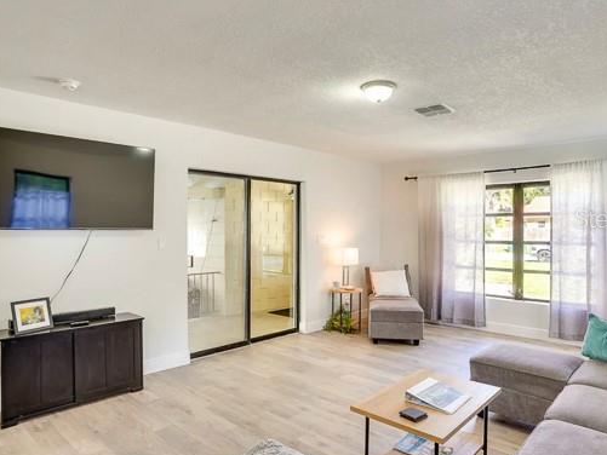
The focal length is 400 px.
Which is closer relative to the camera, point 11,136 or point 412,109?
point 11,136

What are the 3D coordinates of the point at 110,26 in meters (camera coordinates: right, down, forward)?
(-1.03, -1.08, 2.12)

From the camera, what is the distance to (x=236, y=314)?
195 inches

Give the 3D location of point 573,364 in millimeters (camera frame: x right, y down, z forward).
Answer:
(1996, 1014, 3004)

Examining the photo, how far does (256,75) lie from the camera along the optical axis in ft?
9.30

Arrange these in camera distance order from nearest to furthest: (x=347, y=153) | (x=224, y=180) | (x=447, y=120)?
1. (x=447, y=120)
2. (x=224, y=180)
3. (x=347, y=153)

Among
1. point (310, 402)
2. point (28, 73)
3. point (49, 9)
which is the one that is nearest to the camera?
point (49, 9)

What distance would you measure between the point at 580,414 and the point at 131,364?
3321 millimetres

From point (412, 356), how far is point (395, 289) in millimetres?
1271

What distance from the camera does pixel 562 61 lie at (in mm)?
2589

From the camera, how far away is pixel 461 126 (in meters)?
4.30

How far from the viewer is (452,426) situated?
6.92 ft

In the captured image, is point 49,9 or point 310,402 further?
point 310,402

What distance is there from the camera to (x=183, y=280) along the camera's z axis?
4309mm

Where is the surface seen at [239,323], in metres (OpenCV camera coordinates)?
(-0.79, 1.19, 4.99)

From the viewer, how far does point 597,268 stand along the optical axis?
4830mm

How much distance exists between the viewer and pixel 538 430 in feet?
6.82

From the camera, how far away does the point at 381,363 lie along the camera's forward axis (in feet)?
14.3

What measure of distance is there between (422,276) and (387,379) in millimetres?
2710

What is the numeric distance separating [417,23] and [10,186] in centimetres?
309

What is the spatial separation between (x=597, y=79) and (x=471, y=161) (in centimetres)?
303

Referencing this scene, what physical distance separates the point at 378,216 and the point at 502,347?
382 centimetres

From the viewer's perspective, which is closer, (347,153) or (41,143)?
(41,143)
